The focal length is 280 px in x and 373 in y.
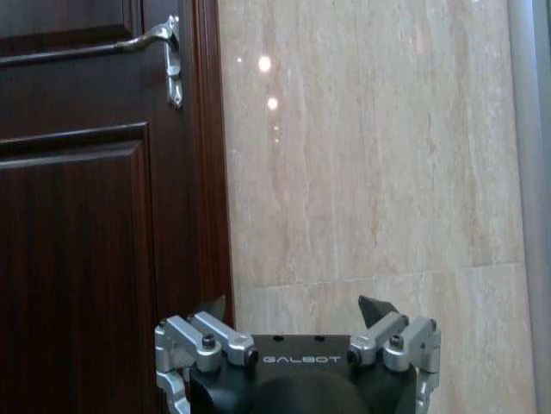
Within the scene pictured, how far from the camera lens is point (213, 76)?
47.9cm

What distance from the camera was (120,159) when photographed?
605mm

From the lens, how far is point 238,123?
0.497 meters

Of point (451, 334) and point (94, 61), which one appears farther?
point (94, 61)

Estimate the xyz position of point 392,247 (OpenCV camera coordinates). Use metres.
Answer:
(0.195, 0.046, 0.482)

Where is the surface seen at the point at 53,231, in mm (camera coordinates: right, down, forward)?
(-498, 31, 610)

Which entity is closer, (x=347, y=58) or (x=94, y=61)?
(x=347, y=58)

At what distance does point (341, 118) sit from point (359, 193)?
0.339 feet

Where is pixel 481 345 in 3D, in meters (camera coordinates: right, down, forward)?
(0.342, 0.168, 0.469)

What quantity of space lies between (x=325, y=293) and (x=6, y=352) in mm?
707

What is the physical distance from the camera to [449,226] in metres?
0.477

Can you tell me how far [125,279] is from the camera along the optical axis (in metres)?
0.602

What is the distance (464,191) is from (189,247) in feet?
1.735

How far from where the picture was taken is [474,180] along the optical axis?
476 mm

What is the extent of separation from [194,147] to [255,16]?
206mm

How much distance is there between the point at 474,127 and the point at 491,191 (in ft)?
0.283

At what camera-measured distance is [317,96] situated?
492 millimetres

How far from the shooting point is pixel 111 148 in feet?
1.989

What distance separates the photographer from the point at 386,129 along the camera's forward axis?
486mm

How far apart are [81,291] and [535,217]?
87.2 centimetres

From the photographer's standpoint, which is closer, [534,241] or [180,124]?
[534,241]
